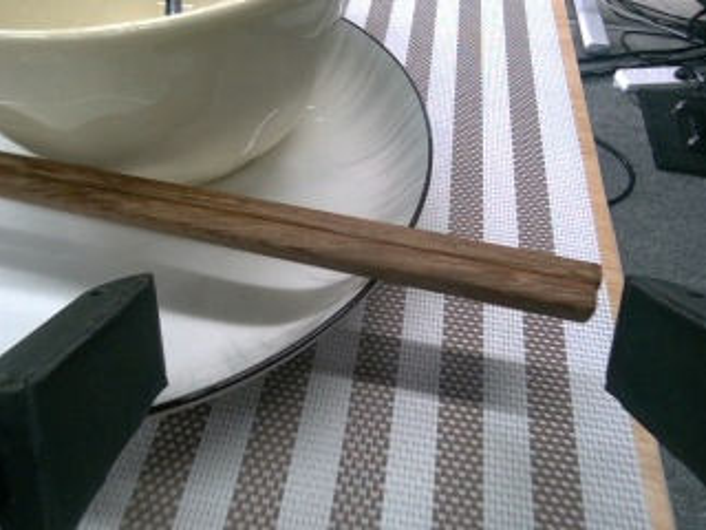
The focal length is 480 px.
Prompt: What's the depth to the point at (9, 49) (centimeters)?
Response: Approximately 8.6 centimeters.

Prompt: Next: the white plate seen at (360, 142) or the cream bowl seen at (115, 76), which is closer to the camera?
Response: It looks like the cream bowl is nearer.

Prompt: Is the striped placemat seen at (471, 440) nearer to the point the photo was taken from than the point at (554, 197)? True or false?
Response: True.

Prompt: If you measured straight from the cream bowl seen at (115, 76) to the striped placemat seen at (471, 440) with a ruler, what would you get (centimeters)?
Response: That's roughly 11.2 centimeters.

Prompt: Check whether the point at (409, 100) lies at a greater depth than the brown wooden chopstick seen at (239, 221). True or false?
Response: True.

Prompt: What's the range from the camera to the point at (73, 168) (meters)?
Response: Looks like 0.116 meters.

